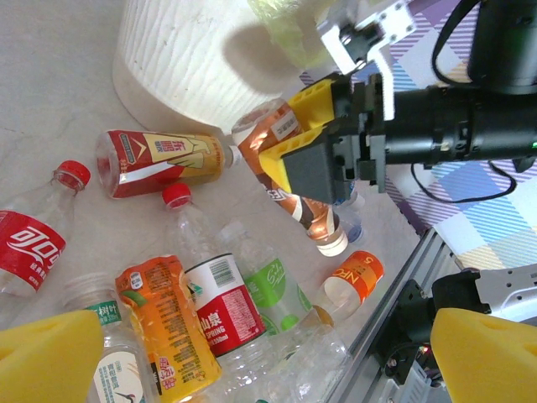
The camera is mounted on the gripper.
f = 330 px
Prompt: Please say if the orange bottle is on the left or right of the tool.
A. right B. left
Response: B

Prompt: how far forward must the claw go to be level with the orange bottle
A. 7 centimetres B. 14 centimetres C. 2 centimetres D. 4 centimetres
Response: B

